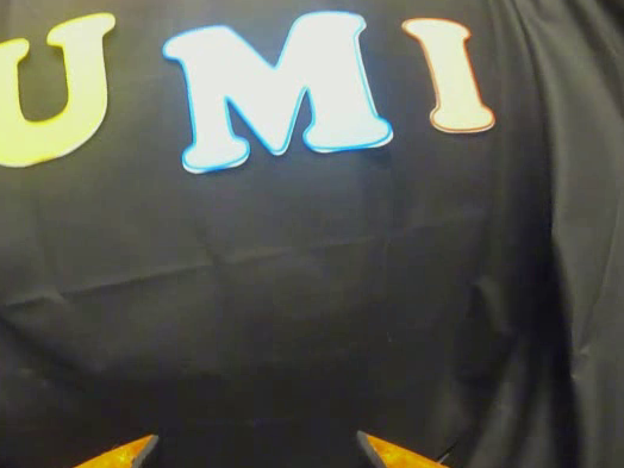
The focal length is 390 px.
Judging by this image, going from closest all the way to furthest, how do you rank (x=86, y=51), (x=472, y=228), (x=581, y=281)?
1. (x=86, y=51)
2. (x=581, y=281)
3. (x=472, y=228)

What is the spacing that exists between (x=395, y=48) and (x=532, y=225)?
48.3cm

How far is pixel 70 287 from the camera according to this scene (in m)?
0.607

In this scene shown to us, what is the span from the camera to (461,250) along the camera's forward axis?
2.522 feet

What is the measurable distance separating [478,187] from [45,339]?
936 millimetres

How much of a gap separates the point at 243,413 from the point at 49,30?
0.974 m

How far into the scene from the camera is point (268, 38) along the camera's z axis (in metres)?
0.591

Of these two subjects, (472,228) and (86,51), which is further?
(472,228)

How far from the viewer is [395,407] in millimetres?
813

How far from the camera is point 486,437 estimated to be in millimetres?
829

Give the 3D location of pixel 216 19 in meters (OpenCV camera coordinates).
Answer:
(-0.148, -0.440, 0.572)

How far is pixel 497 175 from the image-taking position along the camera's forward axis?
76.0cm

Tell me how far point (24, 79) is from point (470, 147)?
863 millimetres

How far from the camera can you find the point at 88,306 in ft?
2.028

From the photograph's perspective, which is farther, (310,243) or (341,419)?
(341,419)

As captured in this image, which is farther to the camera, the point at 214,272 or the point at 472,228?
the point at 472,228

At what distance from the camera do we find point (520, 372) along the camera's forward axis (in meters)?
0.812

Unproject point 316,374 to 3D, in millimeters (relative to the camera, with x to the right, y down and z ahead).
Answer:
(13, 318, 729)

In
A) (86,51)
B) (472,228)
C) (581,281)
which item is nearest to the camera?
(86,51)

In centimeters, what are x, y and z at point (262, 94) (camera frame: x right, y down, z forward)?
(-7.4, -26.8, 60.8)

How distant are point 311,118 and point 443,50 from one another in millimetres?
335

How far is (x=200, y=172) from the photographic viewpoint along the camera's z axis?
2.051 ft

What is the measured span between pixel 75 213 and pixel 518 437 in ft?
3.714
